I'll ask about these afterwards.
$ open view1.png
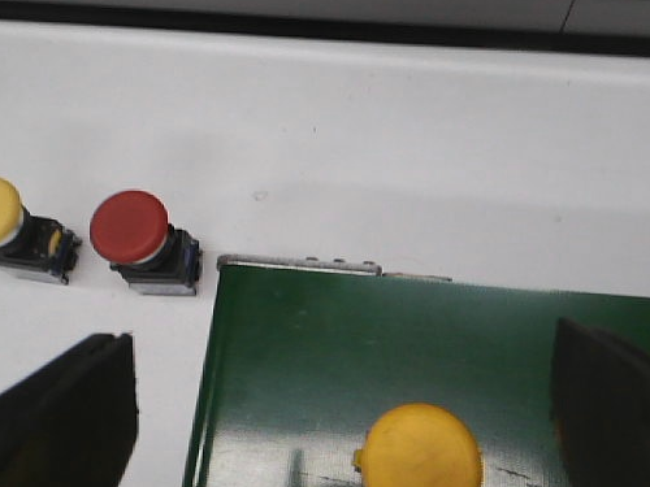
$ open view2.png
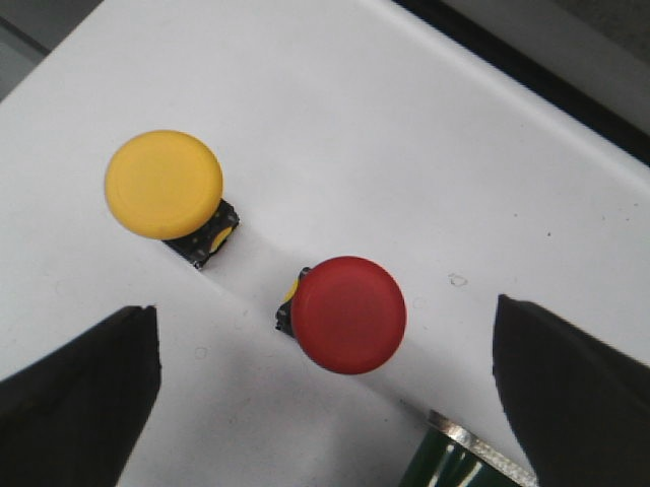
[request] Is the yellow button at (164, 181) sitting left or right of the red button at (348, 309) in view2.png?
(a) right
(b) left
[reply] (b)
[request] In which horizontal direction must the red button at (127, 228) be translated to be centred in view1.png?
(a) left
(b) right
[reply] (b)
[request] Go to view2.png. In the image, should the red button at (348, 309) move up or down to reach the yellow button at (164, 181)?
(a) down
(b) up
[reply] (b)
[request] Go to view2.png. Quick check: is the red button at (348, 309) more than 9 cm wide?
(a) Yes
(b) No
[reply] (b)
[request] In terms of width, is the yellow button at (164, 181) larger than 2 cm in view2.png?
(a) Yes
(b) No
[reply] (a)
